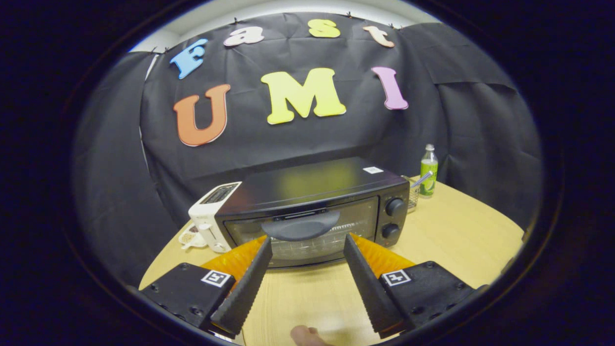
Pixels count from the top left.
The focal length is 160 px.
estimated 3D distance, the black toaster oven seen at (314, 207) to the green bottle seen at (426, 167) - 42 centimeters
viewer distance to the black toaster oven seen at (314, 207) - 21 centimeters
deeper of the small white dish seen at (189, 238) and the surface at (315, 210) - the small white dish seen at (189, 238)
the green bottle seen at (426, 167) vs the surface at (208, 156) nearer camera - the green bottle seen at (426, 167)
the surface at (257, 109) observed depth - 64 centimeters
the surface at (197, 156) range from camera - 63 centimeters
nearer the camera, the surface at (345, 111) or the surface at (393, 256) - the surface at (393, 256)
